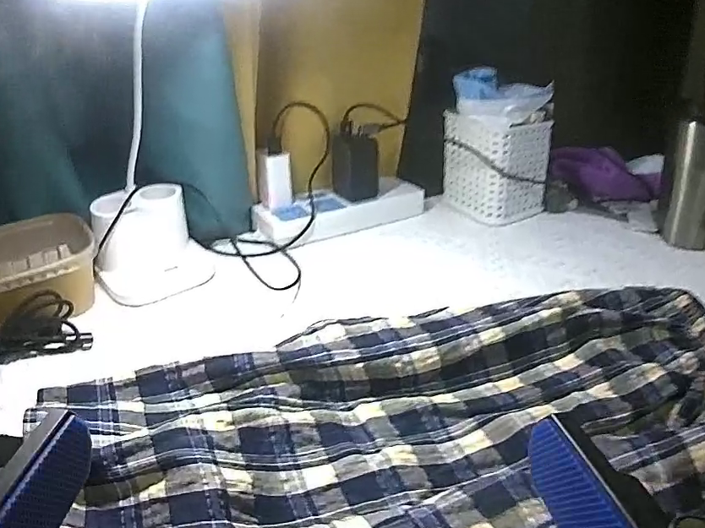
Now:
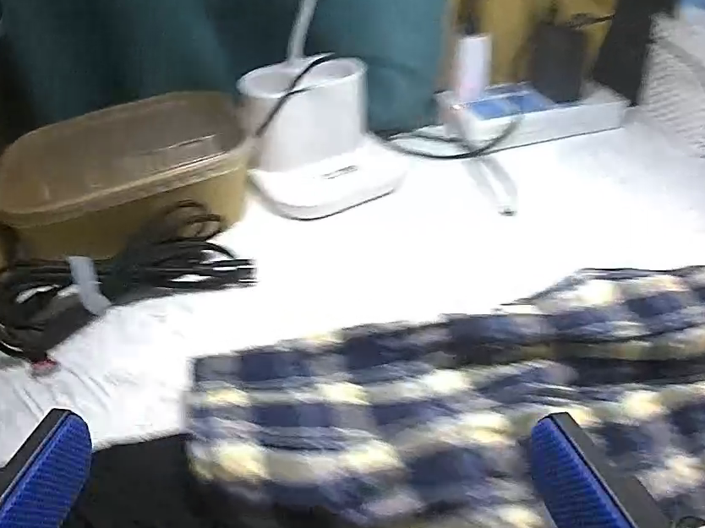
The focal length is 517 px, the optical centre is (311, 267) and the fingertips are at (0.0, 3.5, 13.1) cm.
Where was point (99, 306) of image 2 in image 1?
out of view
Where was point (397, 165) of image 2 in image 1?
[213, 262]
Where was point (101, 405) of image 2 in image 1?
out of view
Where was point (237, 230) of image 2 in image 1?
[87, 314]
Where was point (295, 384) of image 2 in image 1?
[102, 402]
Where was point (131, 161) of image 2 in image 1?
[11, 263]
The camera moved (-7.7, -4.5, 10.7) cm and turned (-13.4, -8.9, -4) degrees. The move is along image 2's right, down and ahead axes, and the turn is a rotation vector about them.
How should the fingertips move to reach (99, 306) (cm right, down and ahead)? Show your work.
Same point in image 1: out of view, so can't triangulate
Depth by eye ≈ 25.9 cm
Right of the camera ≈ -11.3 cm
Down from the camera ≈ 2.1 cm
From the fingertips = (right, down, depth) − fingertips = (-11.3, 2.1, 25.9) − (0.0, 3.5, 13.1) = (-11.3, -1.4, 12.8) cm
Between the fingers? no
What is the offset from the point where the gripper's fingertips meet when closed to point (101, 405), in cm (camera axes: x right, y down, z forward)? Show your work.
Same point in image 1: out of view, so can't triangulate
Depth by eye ≈ 22.1 cm
Right of the camera ≈ -9.8 cm
Down from the camera ≈ 6.4 cm
From the fingertips = (right, down, depth) − fingertips = (-9.8, 6.4, 22.1) − (0.0, 3.5, 13.1) = (-9.8, 2.9, 9.0) cm
Between the fingers? no
